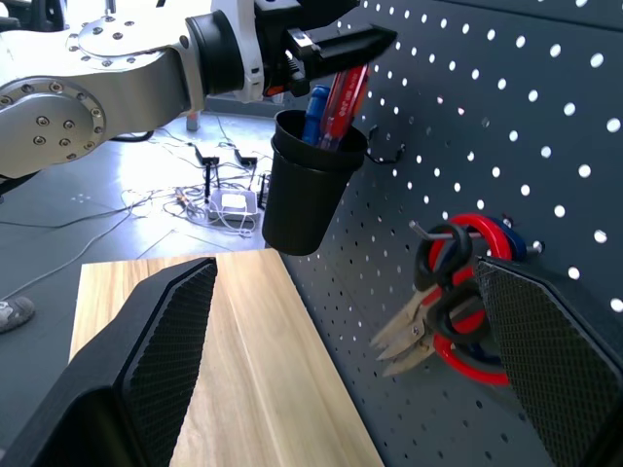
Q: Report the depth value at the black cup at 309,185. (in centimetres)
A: 30.1
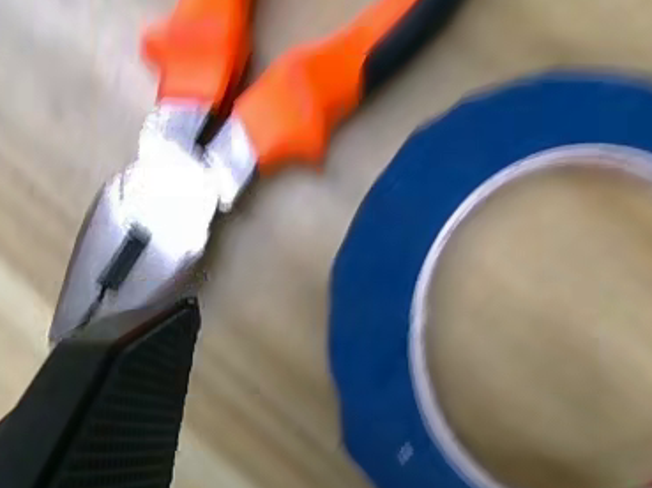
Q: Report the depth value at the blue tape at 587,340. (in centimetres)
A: 14.2
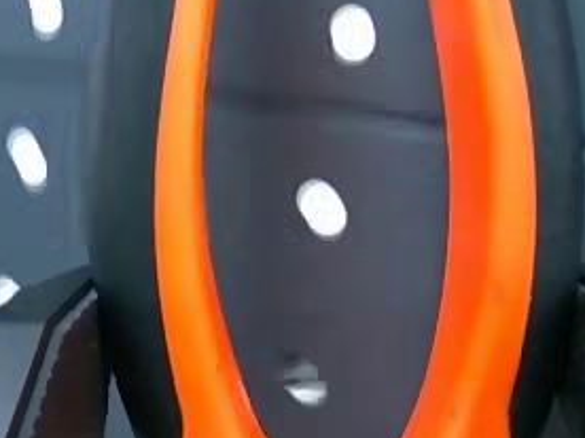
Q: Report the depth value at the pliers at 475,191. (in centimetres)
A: 8.6
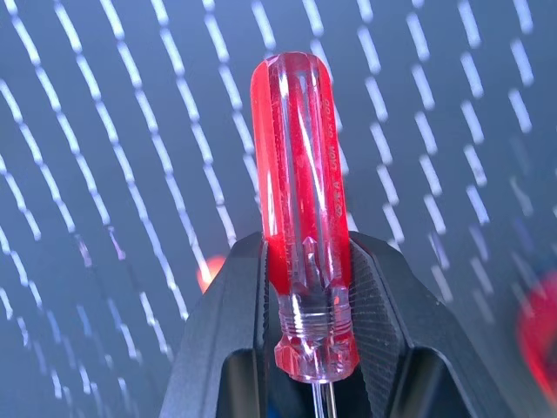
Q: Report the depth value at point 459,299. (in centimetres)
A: 16.3
